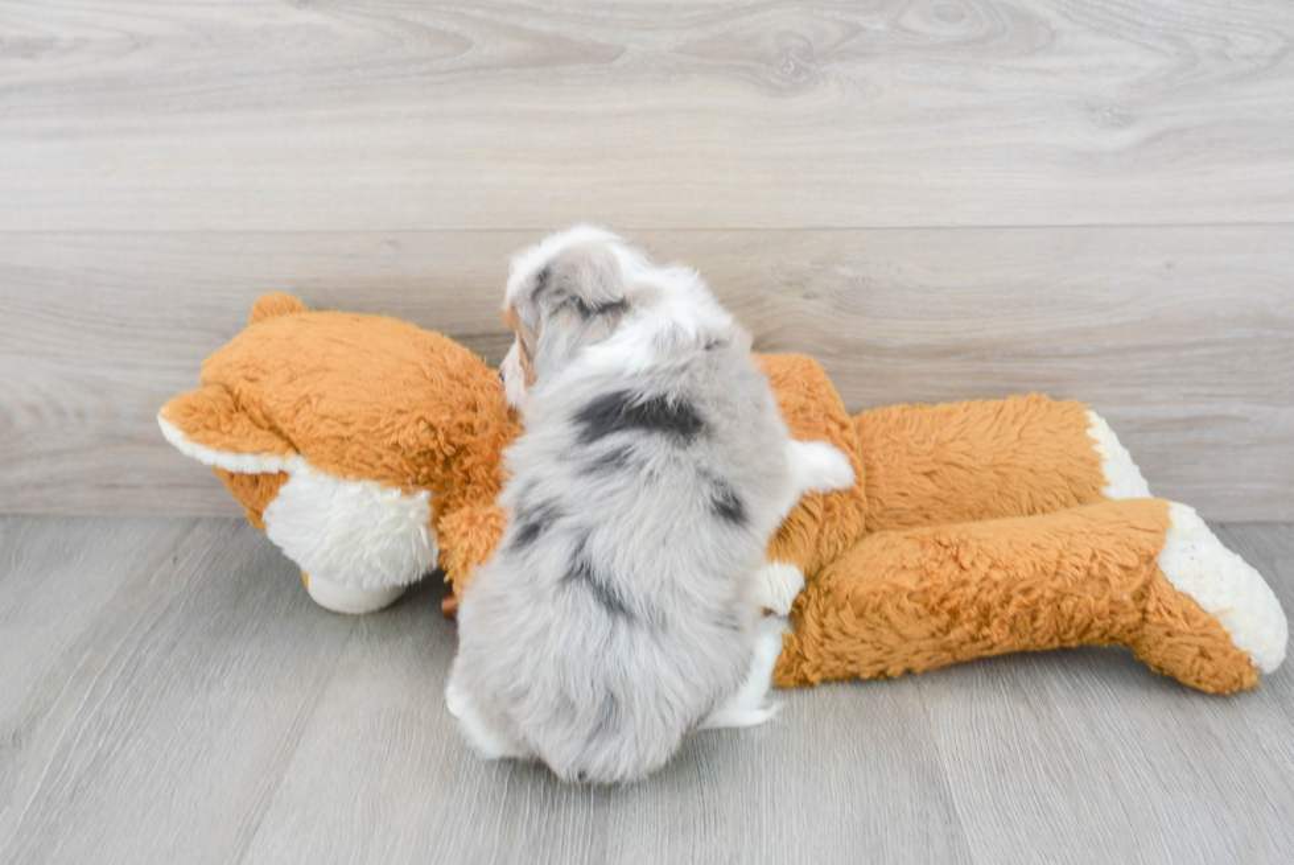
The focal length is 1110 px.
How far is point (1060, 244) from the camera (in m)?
0.64
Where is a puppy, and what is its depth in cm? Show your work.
Position in the image: (627, 520)
Opposite edges: (604, 782), (647, 259)
Size in the image = sqrt((647 - 604)**2 + (782 - 259)**2) = 525 px
Physical size ~ 23.6 cm
Distance from the camera = focal length * physical size / size in the image = 1110 * 23.6 / 525 = 49.9 cm
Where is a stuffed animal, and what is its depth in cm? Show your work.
Position in the image: (840, 564)
Opposite edges: (159, 414), (1276, 604)
Size in the image = sqrt((1276 - 159)**2 + (604 - 414)**2) = 1133 px
Physical size ~ 58.3 cm
Distance from the camera = focal length * physical size / size in the image = 1110 * 58.3 / 1133 = 57.1 cm
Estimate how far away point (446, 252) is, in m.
0.65
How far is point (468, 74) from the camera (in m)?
0.61
